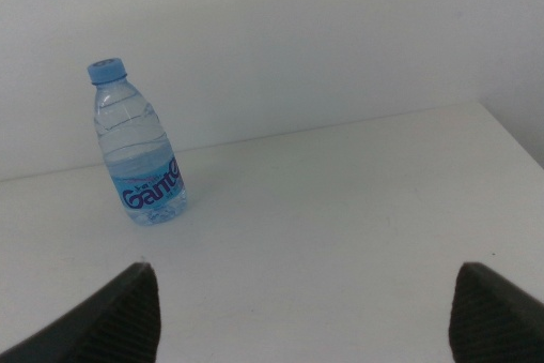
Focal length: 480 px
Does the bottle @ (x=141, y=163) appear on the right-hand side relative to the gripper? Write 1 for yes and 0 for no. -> 0
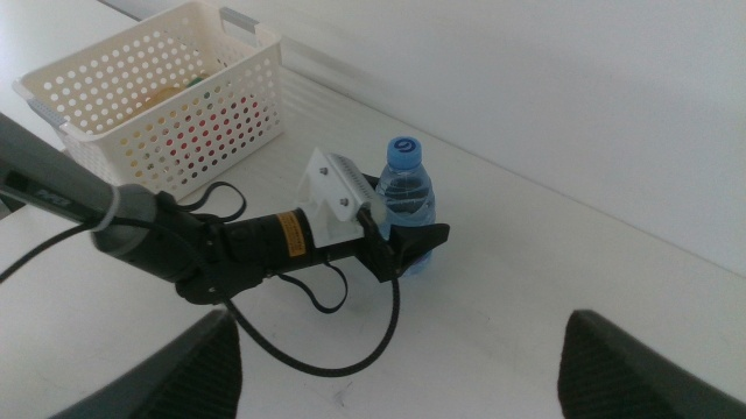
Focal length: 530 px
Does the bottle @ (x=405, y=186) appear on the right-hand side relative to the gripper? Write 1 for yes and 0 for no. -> 1
